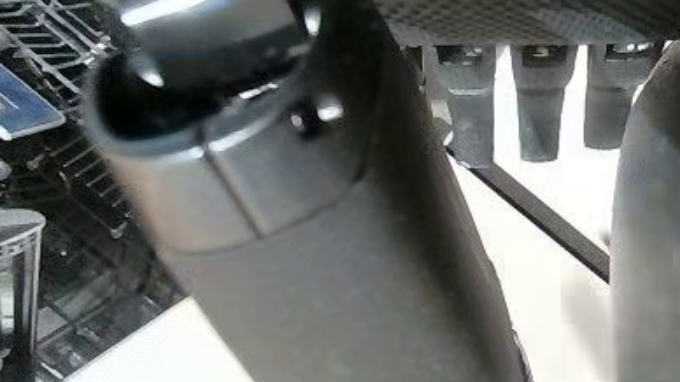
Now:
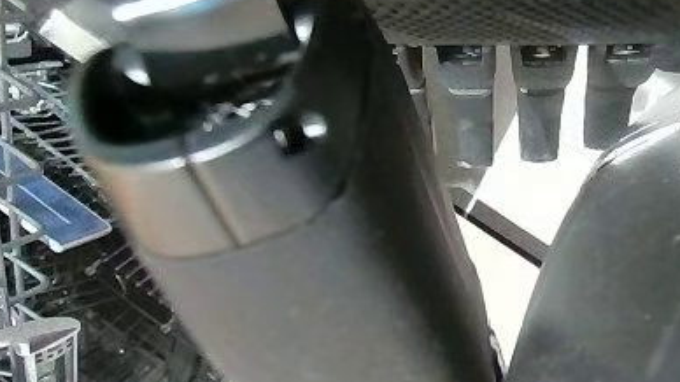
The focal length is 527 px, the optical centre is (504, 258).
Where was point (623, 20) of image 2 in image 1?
on the gripper
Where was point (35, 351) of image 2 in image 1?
out of view
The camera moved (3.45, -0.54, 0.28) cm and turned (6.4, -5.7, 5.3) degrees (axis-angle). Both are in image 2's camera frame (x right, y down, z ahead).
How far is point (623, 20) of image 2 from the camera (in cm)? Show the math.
Same point in image 1: it moves with the camera, so can't triangulate
Depth by eye ≈ 7.4 cm
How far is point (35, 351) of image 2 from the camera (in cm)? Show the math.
Same point in image 1: out of view, so can't triangulate
Depth by eye ≈ 38.0 cm
